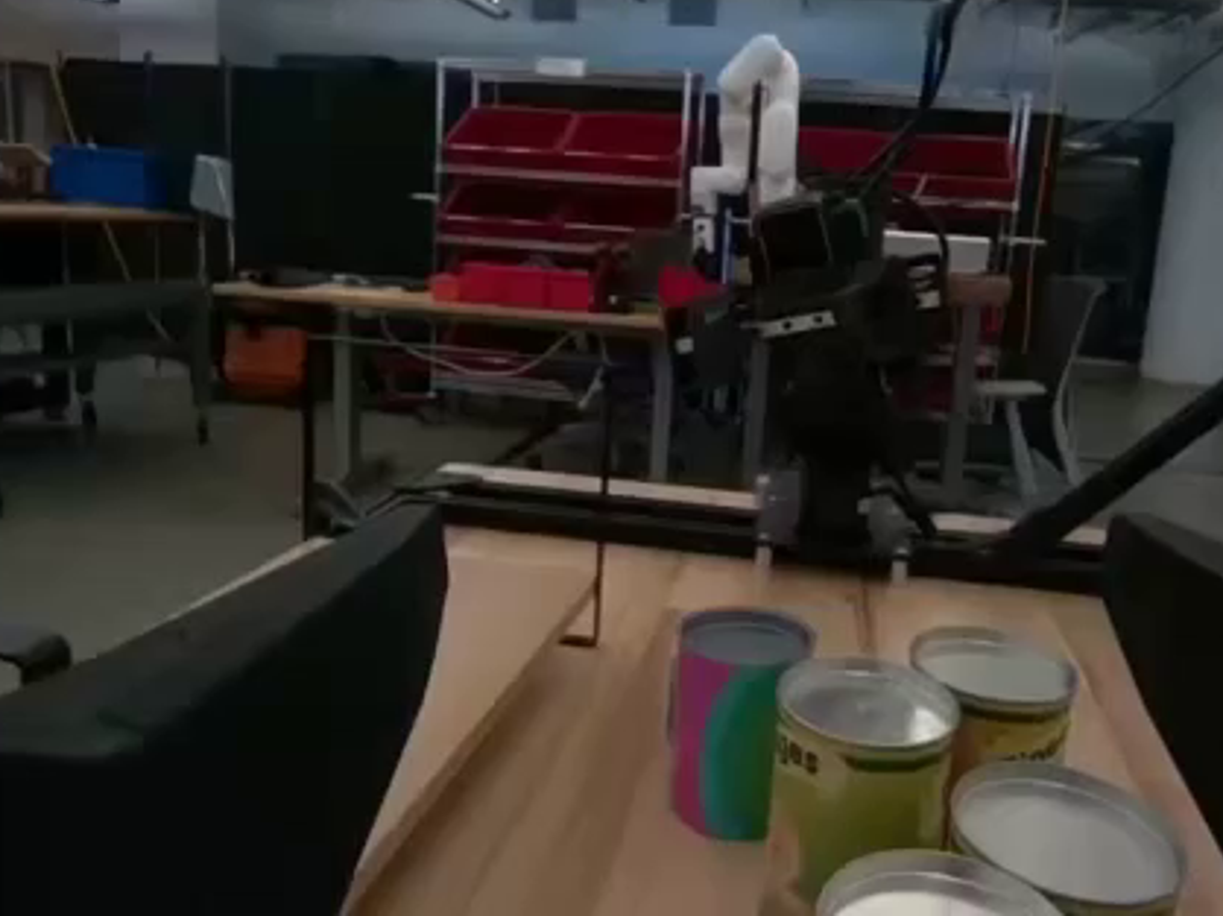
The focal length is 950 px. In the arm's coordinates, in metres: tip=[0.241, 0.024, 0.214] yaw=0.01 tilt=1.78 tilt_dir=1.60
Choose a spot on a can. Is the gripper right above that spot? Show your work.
Can: pixel (741, 642)
Where the gripper would land: below the image
Gap right in the image ~ 0.016 m
Gap up in the image ~ 0.313 m
Image right, in the arm's axes = (cos(yaw), sin(yaw)) = (cos(0.01), sin(0.01)) = (1.000, 0.010)
Image up, in the arm's axes = (-sin(yaw), cos(yaw)) = (-0.010, 1.000)
Move = gap right * image right + gap up * image up = 0.016 * (1.000, 0.010) + 0.313 * (-0.010, 1.000) = (0.013, 0.313) m
Target = tip + move = (0.241, 0.024) + (0.013, 0.313) = (0.254, 0.337) m
Length of the move = sqrt(0.013**2 + 0.313**2) = 0.313 m
Lined up (within 0.02 m)? 0.313 >= 0.02, so no
